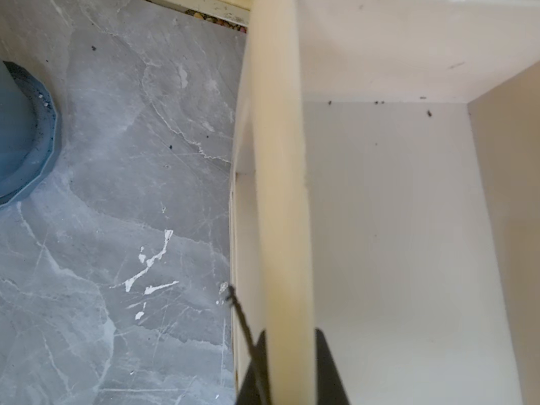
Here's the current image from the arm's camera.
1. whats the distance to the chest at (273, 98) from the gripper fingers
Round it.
Around 7 cm, I'd say.
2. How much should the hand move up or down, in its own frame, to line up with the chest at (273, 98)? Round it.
Shift 6 cm up.
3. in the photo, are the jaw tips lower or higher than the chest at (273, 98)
The jaw tips are lower in the photo.
